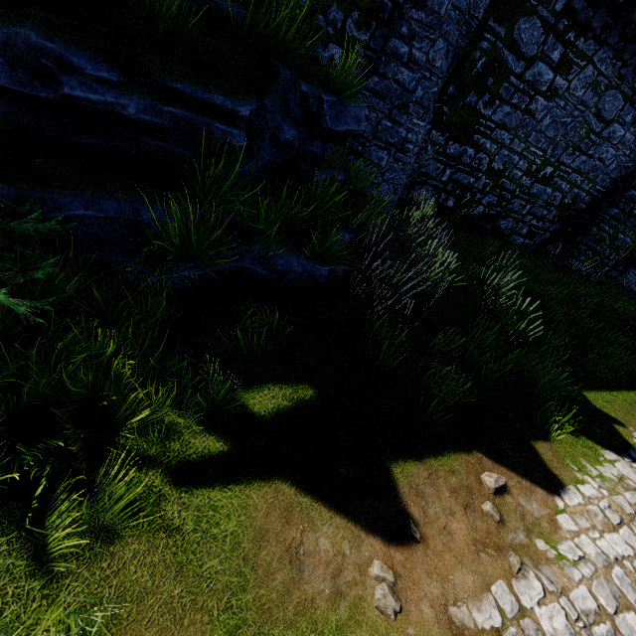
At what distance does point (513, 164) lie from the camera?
40.1 feet

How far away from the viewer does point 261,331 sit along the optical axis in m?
4.29

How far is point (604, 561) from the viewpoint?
3910mm

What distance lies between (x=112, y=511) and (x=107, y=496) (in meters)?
0.17

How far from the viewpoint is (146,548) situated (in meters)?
2.46

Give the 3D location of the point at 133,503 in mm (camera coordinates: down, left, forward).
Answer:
(1533, 1525, 2631)

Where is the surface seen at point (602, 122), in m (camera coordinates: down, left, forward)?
(-7.28, -10.62, 11.86)

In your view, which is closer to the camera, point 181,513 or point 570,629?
point 181,513

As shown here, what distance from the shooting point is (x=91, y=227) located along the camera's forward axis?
364 centimetres

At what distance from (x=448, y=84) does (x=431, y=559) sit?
11769 mm

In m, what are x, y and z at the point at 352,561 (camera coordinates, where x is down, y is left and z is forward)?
(2.31, -0.32, 3.01)

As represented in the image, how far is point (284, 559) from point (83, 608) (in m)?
1.45

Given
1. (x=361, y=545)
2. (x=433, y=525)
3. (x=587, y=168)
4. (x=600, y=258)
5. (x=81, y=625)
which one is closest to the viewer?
(x=81, y=625)

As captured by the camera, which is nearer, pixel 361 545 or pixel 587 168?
pixel 361 545

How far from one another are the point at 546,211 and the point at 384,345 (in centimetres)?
1418

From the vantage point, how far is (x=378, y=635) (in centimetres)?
262

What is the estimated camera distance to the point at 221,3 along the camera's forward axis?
14.9ft

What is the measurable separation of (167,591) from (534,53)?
14.5 metres

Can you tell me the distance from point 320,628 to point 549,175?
645 inches

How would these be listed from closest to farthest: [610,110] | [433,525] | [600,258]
1. [433,525]
2. [610,110]
3. [600,258]

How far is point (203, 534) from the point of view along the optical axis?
2.68m

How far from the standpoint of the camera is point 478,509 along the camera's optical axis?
395cm

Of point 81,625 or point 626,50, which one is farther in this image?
point 626,50
